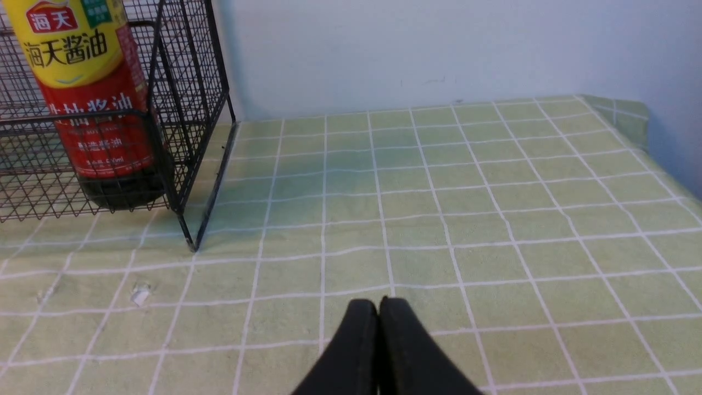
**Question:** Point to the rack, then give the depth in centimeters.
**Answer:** <185, 138>, 41.6 cm

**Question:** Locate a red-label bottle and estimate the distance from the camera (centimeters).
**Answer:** <92, 99>, 31.6 cm

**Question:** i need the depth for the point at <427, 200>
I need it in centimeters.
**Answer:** 43.3

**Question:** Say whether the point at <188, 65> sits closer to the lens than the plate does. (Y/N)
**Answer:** Not visible.

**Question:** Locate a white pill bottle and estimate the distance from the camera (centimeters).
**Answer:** No white pill bottle in view.

